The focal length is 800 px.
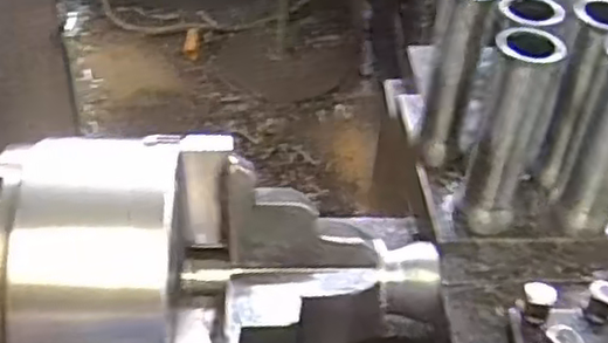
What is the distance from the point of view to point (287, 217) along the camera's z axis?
55.9 centimetres

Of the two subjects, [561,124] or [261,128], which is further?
[261,128]

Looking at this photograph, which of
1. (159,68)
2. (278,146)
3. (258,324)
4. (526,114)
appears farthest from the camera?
(159,68)

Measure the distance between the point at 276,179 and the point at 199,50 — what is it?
0.584m

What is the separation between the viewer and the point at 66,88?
3.287 feet

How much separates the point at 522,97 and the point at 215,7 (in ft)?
6.684

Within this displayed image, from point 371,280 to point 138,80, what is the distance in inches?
77.33

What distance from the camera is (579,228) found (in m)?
0.748

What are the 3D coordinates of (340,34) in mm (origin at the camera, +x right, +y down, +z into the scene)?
(112, -415, 2428)

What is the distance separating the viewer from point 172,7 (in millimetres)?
2605

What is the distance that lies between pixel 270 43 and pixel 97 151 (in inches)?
73.39

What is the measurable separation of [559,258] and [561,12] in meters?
0.219

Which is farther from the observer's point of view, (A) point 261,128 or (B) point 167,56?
(B) point 167,56

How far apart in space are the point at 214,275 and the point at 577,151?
1.193 feet

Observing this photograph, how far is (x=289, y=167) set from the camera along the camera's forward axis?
2.093m

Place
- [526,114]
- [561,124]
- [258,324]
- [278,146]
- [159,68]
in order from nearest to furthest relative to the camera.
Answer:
[258,324]
[526,114]
[561,124]
[278,146]
[159,68]

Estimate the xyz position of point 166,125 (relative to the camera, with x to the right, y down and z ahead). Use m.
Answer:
(-0.388, -0.129, 2.254)

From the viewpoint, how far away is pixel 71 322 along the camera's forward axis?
49.8 centimetres

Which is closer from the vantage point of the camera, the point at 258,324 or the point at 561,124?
the point at 258,324

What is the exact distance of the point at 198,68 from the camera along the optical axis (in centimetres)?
244.4

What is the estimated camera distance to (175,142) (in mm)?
563

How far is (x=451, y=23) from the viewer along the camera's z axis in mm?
724

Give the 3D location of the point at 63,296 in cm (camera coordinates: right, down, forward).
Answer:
(-14.9, 7.8, 49.6)
